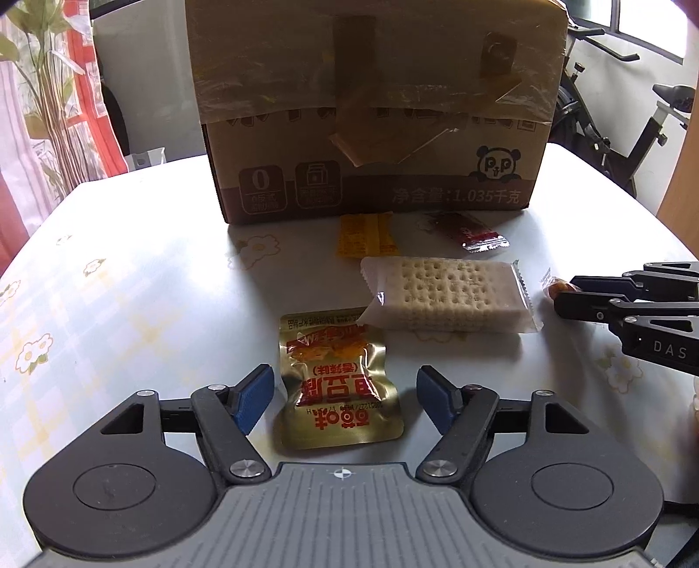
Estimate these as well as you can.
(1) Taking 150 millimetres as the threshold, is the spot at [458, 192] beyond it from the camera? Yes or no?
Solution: yes
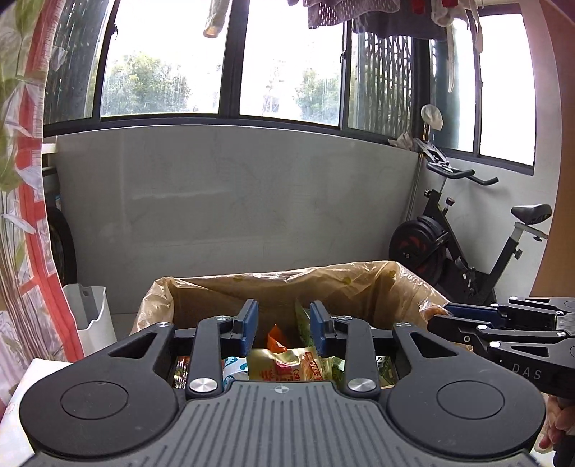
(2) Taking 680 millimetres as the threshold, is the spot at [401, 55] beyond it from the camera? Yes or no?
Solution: yes
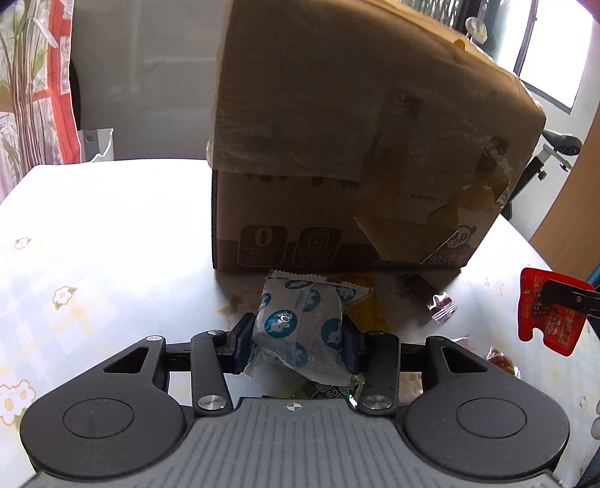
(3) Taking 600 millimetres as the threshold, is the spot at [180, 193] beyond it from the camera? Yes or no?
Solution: no
